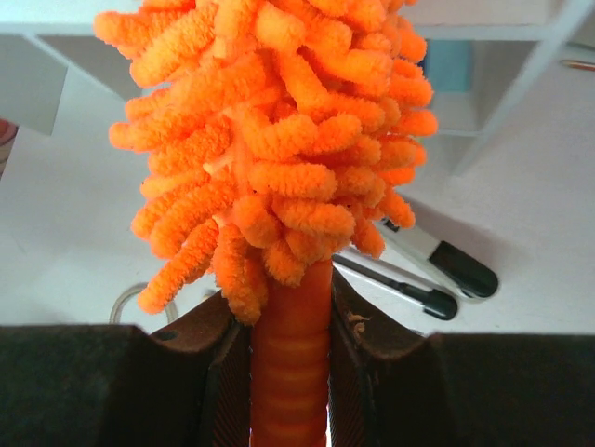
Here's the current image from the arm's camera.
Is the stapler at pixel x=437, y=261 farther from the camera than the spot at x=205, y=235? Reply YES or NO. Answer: YES.
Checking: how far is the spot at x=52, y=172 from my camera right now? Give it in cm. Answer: 52.9 centimeters.
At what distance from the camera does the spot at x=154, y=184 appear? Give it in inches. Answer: 4.0 inches.
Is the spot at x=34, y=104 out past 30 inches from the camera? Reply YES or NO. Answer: NO.
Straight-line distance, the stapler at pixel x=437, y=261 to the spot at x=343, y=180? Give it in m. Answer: 0.285 meters.
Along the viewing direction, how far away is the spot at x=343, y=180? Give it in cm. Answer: 9.3 centimeters.
